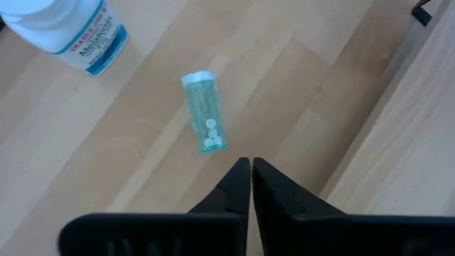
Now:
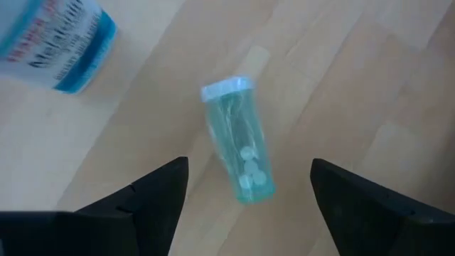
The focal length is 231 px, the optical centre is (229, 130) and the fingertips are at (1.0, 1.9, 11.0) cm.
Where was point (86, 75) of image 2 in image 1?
[105, 64]
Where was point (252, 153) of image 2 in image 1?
[214, 123]
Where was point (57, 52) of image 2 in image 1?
[94, 47]
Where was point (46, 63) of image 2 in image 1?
[87, 53]
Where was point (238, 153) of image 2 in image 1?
[205, 123]
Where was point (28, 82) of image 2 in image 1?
[74, 64]
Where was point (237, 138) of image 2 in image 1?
[204, 113]
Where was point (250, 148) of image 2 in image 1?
[213, 120]
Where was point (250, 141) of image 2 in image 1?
[213, 115]
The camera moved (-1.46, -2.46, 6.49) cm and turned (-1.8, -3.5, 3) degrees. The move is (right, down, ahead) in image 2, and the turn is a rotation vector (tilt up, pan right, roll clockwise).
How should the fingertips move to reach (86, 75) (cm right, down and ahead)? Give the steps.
Match in image 1: (105, 64)
Lens distortion: small
With the camera's turn undone = (105, 64) rotated by (1.8, 3.5, -3) degrees = (118, 64)
Disparity in x = 118 − 86 = 32 px
Pixels from centre = 118 − 229 = -111 px
Depth = (focal length × move right − pixels from centre × move ahead) / disparity = (231 × (-1.46) − (-111) × 6.49) / 32 = (-337.26 − (-720.39)) / 32 = 383.13 / 32 = 12.0 cm
Right of the camera = (x − centre x) × depth / focal length = (86 − 229) × 12.0 / 231 = -7.4 cm
Down from the camera = (y − centre y) × depth / focal length = (75 − 130) × 12.0 / 231 = -2.9 cm
From the fingertips = (right, down, depth) − fingertips = (-7.4, -2.9, 12.0) − (1.0, 1.9, 11.0) = (-8.4, -4.8, 1.0) cm
Would closing now pinch that exact spot? no
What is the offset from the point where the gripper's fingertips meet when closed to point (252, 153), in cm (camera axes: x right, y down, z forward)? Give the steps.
Match in image 1: (214, 123)
Lens distortion: small
With the camera's turn undone = (214, 123) rotated by (1.8, 3.5, -3) degrees = (228, 116)
Disparity in y = 116 − 153 = -37 px
Pixels from centre = 116 − 130 = -14 px
Depth = (focal length × move down − pixels from centre × move ahead) / disparity = (231 × (-2.46) − (-14) × 6.49) / (-37) = (-568.26 − (-90.86)) / (-37) = -477.4 / (-37) = 12.9 cm
Right of the camera = (x − centre x) × depth / focal length = (252 − 229) × 12.9 / 231 = 1.3 cm
Down from the camera = (y − centre y) × depth / focal length = (153 − 130) × 12.9 / 231 = 1.3 cm
From the fingertips = (right, down, depth) − fingertips = (1.3, 1.3, 12.9) − (1.0, 1.9, 11.0) = (0.3, -0.6, 1.9) cm
Would closing now pinch that exact spot? no
